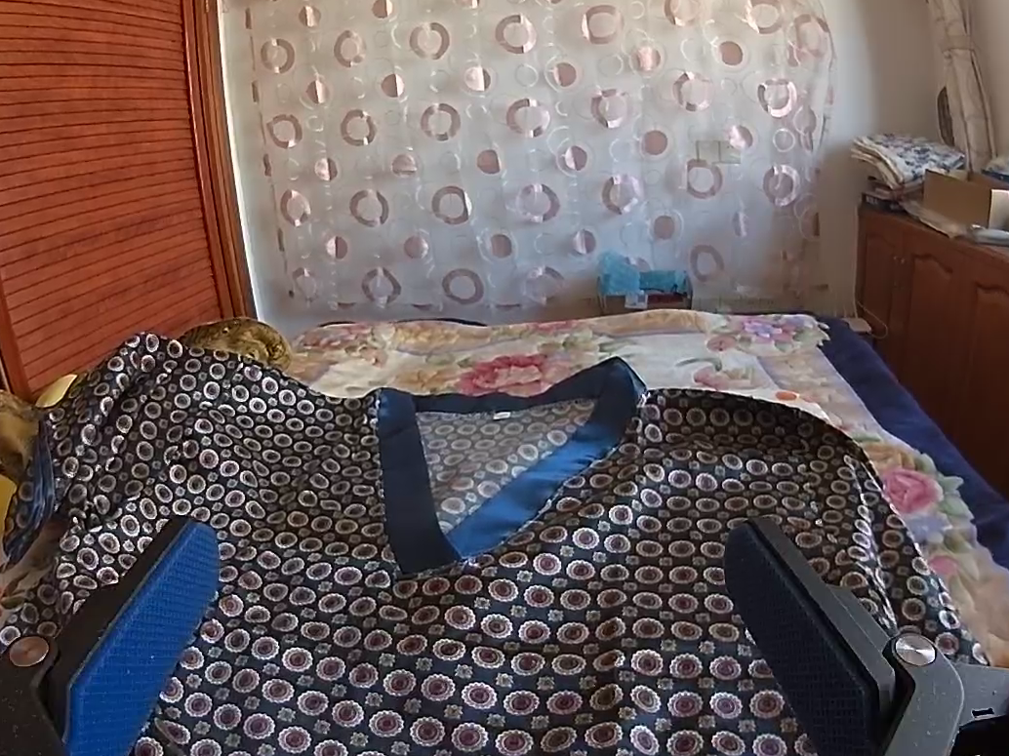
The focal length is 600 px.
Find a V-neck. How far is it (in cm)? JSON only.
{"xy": [418, 540], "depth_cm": 36.3}
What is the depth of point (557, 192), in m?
2.325
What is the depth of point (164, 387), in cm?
47.2
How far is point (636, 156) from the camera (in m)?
2.228
